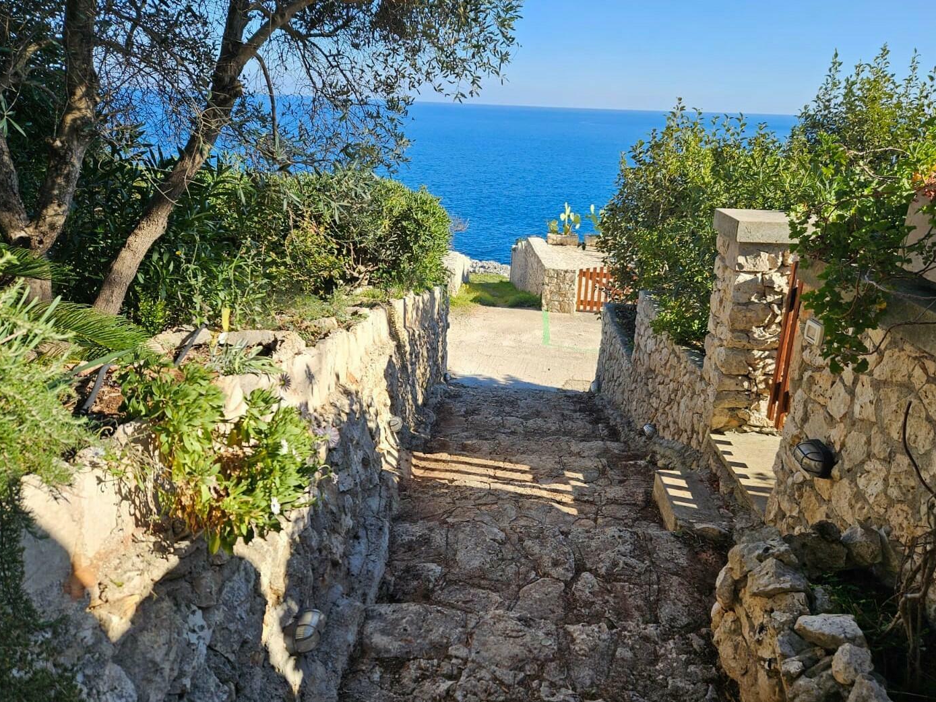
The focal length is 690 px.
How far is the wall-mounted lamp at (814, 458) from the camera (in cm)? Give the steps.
Endpoints: (791, 453), (835, 453)
True size ≈ 24.2 cm
Apparent size = 835 - 791 = 44 px
Depth = focal length × true size / apparent size = 690 × 24.2 / 44 = 379.5 cm
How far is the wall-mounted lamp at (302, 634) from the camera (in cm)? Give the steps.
Endpoints: (304, 609), (303, 654)
True size ≈ 20.6 cm
Apparent size = √((304 - 303)² + (654 - 609)²) = 45 px
Depth = focal length × true size / apparent size = 690 × 20.6 / 45 = 315.9 cm
